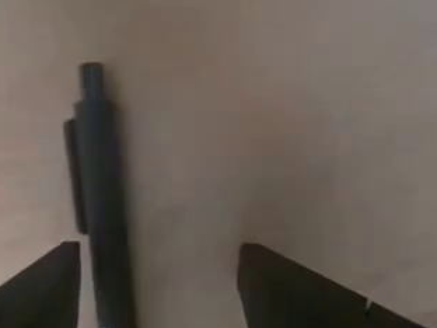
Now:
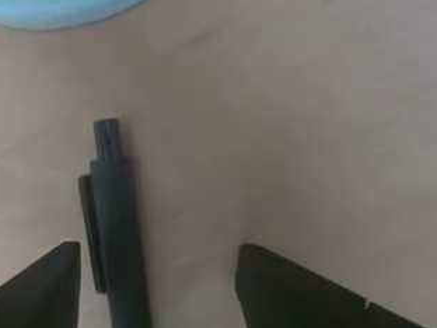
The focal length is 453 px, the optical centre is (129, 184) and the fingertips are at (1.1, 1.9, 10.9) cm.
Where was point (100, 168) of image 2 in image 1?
[84, 112]
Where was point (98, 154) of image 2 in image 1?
[82, 97]
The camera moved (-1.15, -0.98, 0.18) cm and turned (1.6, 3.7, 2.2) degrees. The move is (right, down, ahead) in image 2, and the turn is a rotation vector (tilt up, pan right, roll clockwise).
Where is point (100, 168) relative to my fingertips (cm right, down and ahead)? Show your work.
In image 1: (84, 112)
Lens distortion: small
Without the rotation = (84, 112) rotated by (-1.6, -3.7, -2.2) degrees = (52, 127)
Disparity in x = 52 - 100 = -48 px
Pixels from centre = 52 - 129 = -77 px
Depth = (focal length * move right - pixels from centre * move ahead) / disparity = (453 * (-1.15) - (-77) * 0.18) / (-48) = (-520.95 - (-13.86)) / (-48) = -507.09 / (-48) = 10.6 cm
Right of the camera = (x - centre x) * depth / focal length = (100 - 129) * 10.6 / 453 = -0.7 cm
Down from the camera = (y - centre y) * depth / focal length = (168 - 184) * 10.6 / 453 = -0.4 cm
From the fingertips = (right, down, depth) - fingertips = (-0.7, -0.4, 10.6) - (1.1, 1.9, 10.9) = (-1.8, -2.3, -0.3) cm
Between the fingers? no
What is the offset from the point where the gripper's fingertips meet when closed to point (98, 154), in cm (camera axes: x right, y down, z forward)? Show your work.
In image 1: (82, 97)
Lens distortion: small
Without the rotation = (82, 97) rotated by (-1.6, -3.7, -2.2) degrees = (49, 112)
Disparity in x = 49 - 98 = -49 px
Pixels from centre = 49 - 129 = -80 px
Depth = (focal length * move right - pixels from centre * move ahead) / disparity = (453 * (-1.15) - (-80) * 0.18) / (-49) = (-520.95 - (-14.4)) / (-49) = -506.55 / (-49) = 10.3 cm
Right of the camera = (x - centre x) * depth / focal length = (98 - 129) * 10.3 / 453 = -0.7 cm
Down from the camera = (y - centre y) * depth / focal length = (154 - 184) * 10.3 / 453 = -0.7 cm
From the fingertips = (right, down, depth) - fingertips = (-0.7, -0.7, 10.3) - (1.1, 1.9, 10.9) = (-1.8, -2.6, -0.6) cm
Between the fingers? no
